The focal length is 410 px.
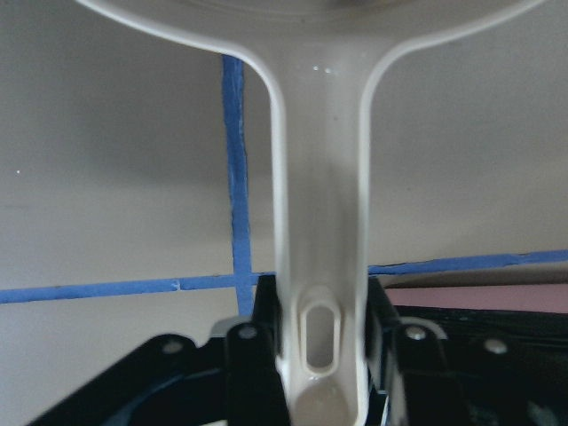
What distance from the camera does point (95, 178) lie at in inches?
8.17

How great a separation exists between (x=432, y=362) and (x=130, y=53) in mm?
175

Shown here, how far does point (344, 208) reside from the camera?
0.475 feet

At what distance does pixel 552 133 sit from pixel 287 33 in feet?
0.56

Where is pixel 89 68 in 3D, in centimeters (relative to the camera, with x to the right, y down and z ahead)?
(-9.0, -6.5, 18.6)

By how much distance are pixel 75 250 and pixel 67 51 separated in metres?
0.10

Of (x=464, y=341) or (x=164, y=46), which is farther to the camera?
(x=164, y=46)

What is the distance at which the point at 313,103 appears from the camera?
0.14 metres

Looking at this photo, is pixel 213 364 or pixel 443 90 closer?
pixel 213 364

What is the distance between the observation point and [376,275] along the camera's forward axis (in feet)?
0.82

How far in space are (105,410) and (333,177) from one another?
96 millimetres

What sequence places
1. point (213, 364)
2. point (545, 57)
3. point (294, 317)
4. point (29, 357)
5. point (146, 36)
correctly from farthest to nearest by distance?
point (29, 357) → point (545, 57) → point (146, 36) → point (294, 317) → point (213, 364)

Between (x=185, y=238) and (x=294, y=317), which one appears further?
(x=185, y=238)

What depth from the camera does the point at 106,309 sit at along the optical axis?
240 mm

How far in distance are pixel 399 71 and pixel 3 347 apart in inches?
10.78

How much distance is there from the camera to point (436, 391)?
0.08m

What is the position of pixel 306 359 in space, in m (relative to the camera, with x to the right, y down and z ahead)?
(0.007, 0.055, 0.153)

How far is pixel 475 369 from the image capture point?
0.332 feet

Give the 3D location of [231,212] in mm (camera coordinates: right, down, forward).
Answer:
(-31, 0, 223)

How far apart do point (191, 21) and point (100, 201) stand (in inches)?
4.54

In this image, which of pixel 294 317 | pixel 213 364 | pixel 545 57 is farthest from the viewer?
pixel 545 57

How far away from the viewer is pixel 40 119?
0.19 metres

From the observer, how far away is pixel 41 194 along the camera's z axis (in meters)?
0.21
